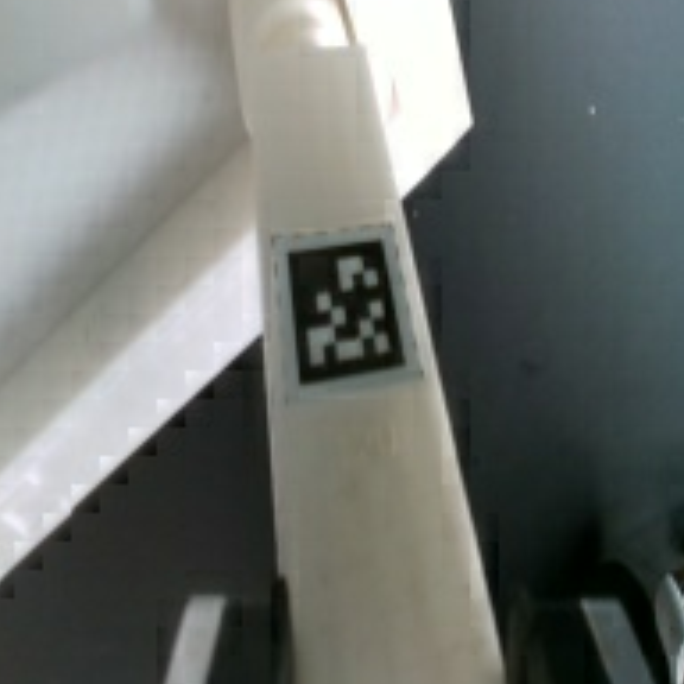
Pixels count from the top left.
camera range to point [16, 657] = 313 mm
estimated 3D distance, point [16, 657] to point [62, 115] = 207 mm
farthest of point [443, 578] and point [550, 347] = point [550, 347]
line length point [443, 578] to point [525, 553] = 394 mm
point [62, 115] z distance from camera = 183 mm
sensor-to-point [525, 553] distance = 441 mm
